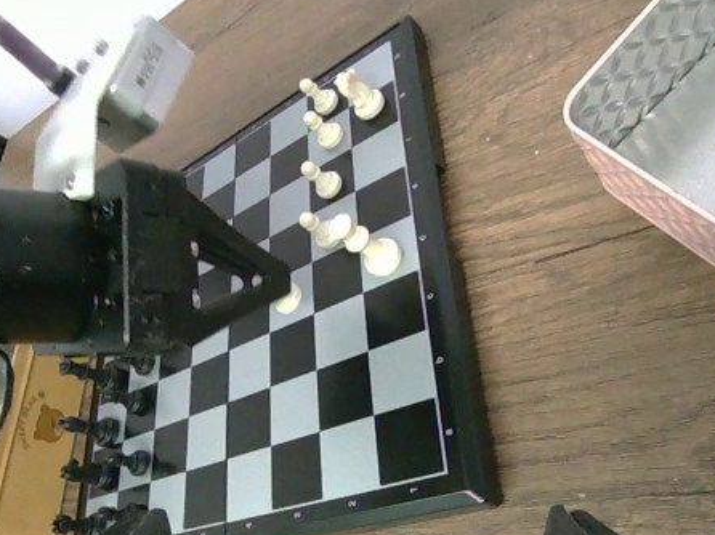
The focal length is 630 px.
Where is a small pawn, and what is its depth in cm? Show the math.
Pixel: (326, 180)
Edge pixels: (301, 173), (340, 189)
Span in pixels = √((340 − 301)² + (189 − 173)²) = 42 px
Real span ≈ 2.3 cm
Depth = focal length × real span / span in pixels = 630 × 2.3 / 42 = 34.5 cm
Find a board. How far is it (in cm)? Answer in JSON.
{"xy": [326, 418], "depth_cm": 29.7}
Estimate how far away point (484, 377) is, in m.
0.272
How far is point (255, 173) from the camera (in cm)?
40.4
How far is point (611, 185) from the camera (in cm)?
25.1
